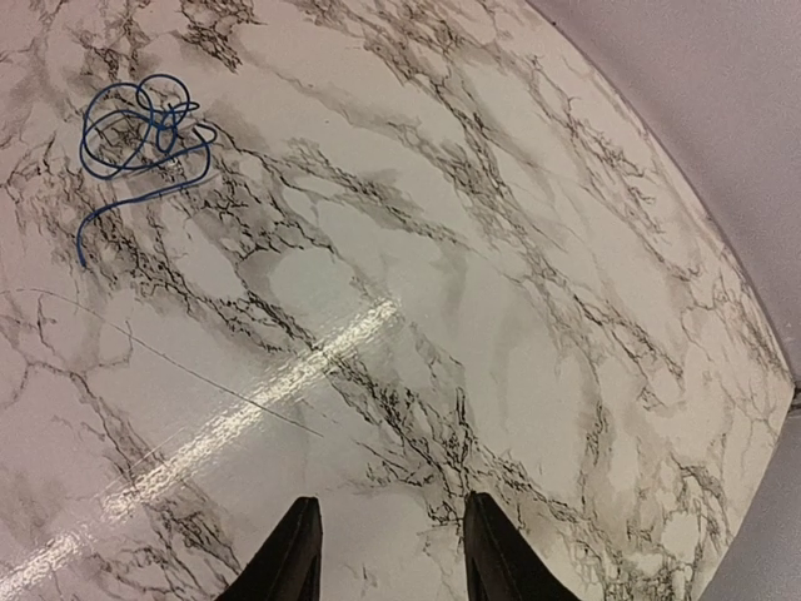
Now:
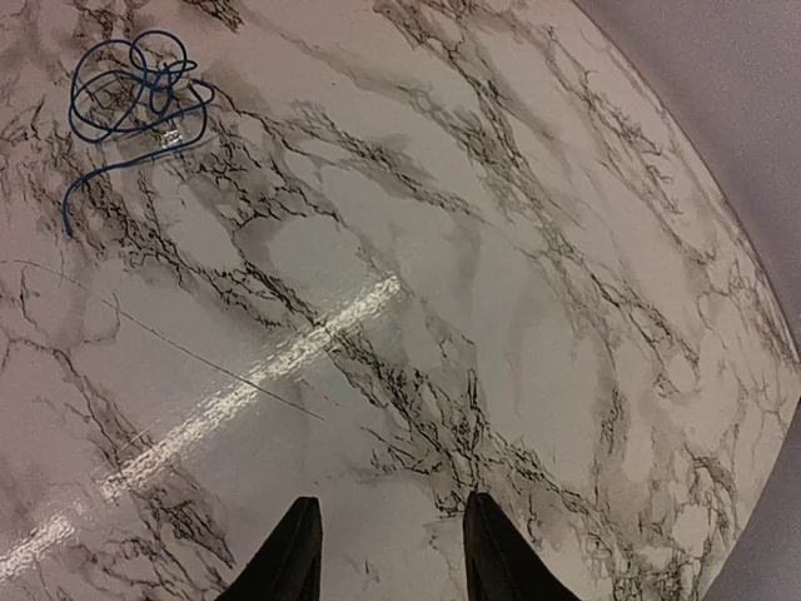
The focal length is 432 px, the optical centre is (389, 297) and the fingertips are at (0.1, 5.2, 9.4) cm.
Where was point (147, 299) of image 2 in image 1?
[157, 326]
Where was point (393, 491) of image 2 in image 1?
[388, 502]
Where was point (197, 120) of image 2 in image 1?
[201, 158]
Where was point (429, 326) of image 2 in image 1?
[419, 348]
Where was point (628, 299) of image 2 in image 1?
[611, 318]
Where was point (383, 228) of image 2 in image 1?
[375, 258]
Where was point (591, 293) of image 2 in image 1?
[574, 313]
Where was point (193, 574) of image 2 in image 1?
[202, 580]
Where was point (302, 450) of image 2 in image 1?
[302, 464]
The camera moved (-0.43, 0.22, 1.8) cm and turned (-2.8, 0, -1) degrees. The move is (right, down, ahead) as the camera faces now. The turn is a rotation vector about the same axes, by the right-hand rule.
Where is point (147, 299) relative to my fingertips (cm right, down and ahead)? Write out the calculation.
Same point in image 1: (157, 326)
Lens distortion: too large to triangulate
Estimated depth ≈ 18.6 cm
Right of the camera ≈ -11.7 cm
Down from the camera ≈ 0.1 cm
Offset = (right, down, depth) − fingertips = (-11.7, 0.1, 18.6) − (0.1, 5.2, 9.4) = (-11.8, -5.1, 9.2) cm
Between the fingers? no
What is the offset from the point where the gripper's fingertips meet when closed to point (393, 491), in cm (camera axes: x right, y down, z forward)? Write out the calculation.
Same point in image 1: (388, 502)
Lens distortion: too large to triangulate
Estimated depth ≈ 19.6 cm
Right of the camera ≈ 0.2 cm
Down from the camera ≈ 9.4 cm
Offset = (right, down, depth) − fingertips = (0.2, 9.4, 19.6) − (0.1, 5.2, 9.4) = (0.1, 4.2, 10.2) cm
Between the fingers? no
